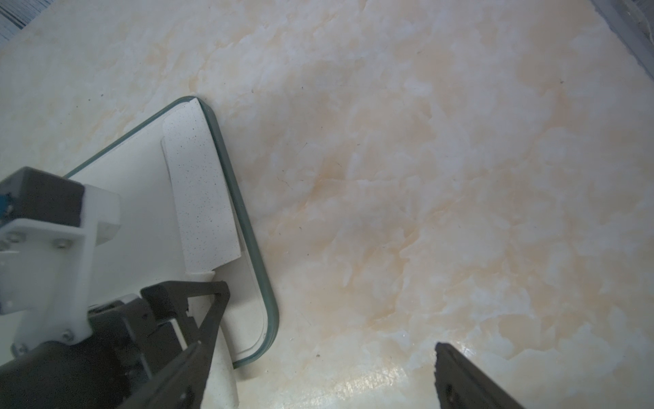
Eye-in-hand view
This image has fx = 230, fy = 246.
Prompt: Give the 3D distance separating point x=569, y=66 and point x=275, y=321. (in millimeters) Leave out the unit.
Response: 313

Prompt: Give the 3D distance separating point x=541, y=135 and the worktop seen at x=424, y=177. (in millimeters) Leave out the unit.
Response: 92

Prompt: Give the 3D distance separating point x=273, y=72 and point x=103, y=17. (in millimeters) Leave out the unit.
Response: 298

